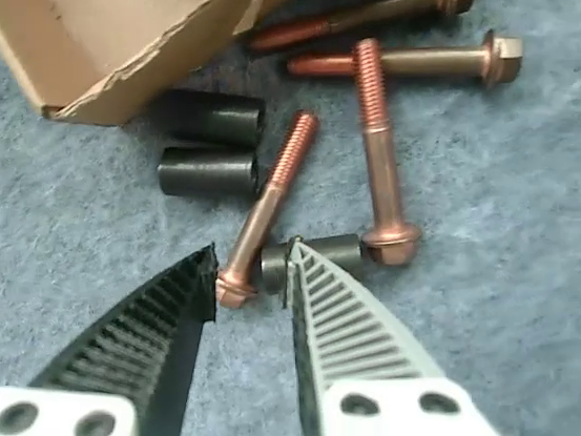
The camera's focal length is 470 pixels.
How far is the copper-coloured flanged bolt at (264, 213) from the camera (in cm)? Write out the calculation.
True span ≈ 7.5 cm
Endpoints: (228, 306), (304, 111)
Span in the image = √((304 − 228)² + (306 − 111)²) = 209 px
Depth = focal length × true span / span in the image = 470 × 7.5 / 209 = 16.9 cm
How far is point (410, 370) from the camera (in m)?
0.08
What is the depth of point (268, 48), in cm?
17.2
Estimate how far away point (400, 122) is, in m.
0.17
